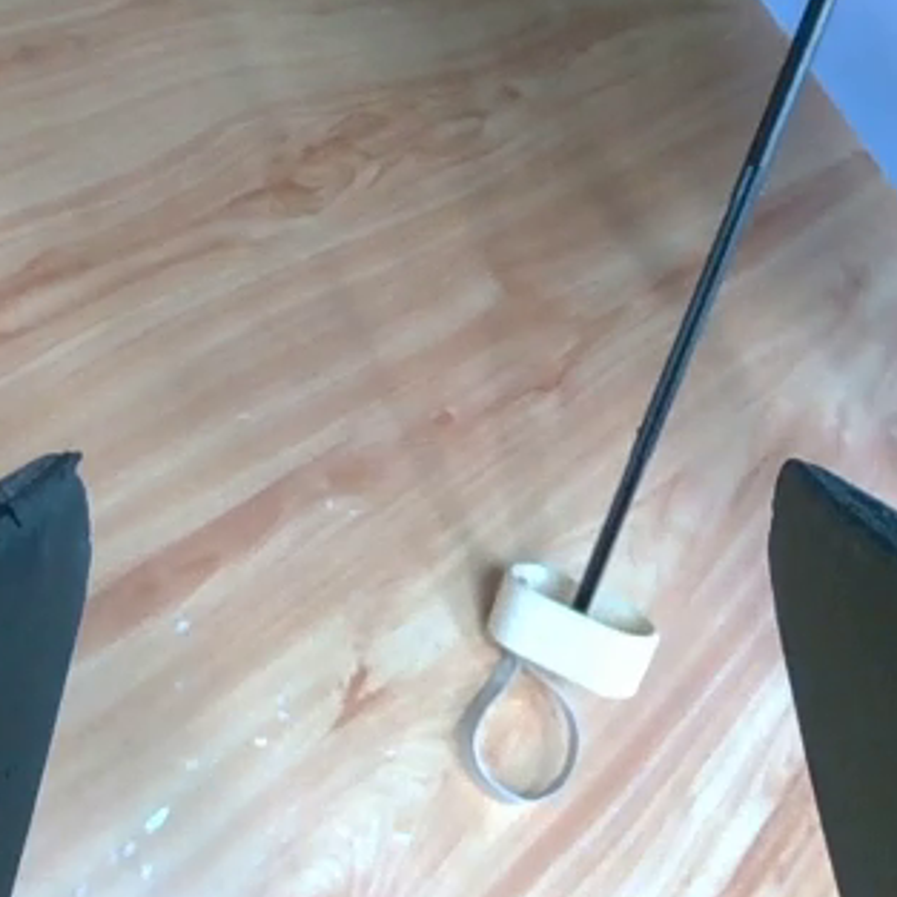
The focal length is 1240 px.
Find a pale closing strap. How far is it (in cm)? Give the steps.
Position in the image: (571, 649)
Edges: (500, 797), (579, 613)
Apparent size = √((579 - 500)² + (797 - 613)²) = 200 px
Real size ≈ 6.5 cm
Distance = focal length × real size / apparent size = 1240 × 6.5 / 200 = 40.3 cm
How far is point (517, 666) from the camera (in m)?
0.423
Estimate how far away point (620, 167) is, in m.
0.590
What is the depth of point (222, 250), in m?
0.432
